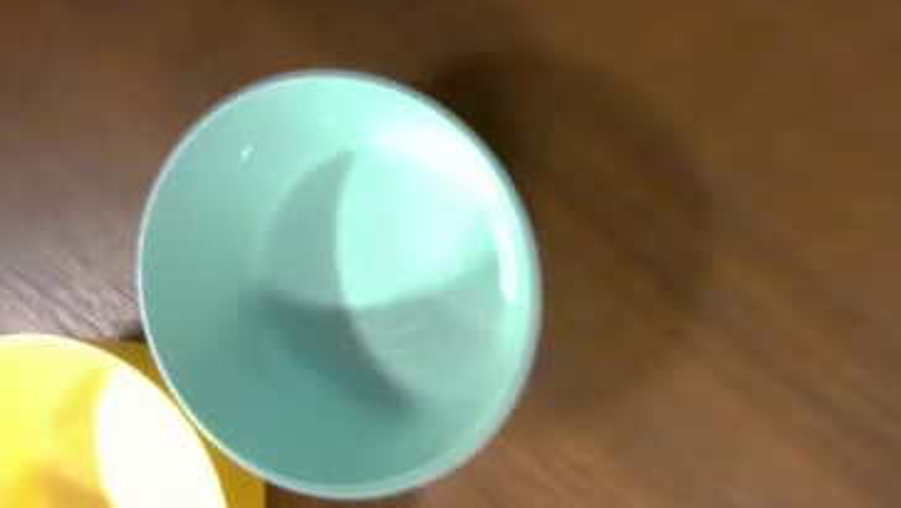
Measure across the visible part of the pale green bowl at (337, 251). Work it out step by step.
Physical span ≈ 12.6 cm
Edges: (339, 73), (339, 496)
Span in pixels = 496 − 73 = 423 px
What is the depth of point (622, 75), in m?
0.263
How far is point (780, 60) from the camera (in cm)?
25.5
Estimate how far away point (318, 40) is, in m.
0.276
